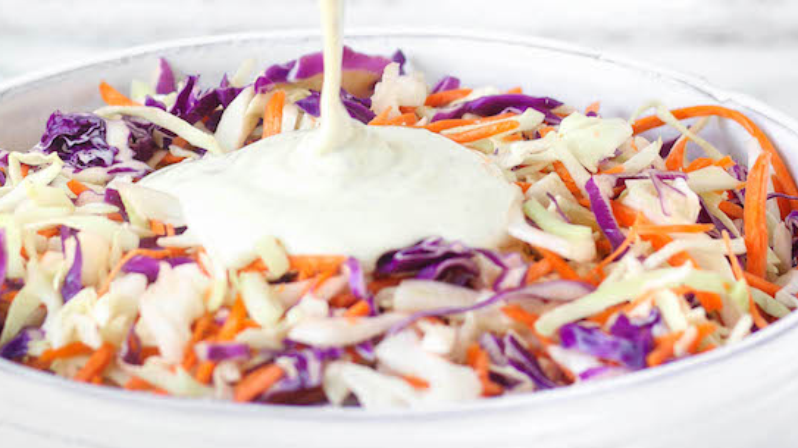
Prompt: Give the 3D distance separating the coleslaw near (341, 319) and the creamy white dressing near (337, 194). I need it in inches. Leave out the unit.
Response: 1.8

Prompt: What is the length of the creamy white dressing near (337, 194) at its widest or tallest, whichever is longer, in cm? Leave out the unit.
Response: 7.5

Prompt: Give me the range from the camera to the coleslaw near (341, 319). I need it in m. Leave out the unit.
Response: 0.498

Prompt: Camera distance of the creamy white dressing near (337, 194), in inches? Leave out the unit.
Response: 21.2

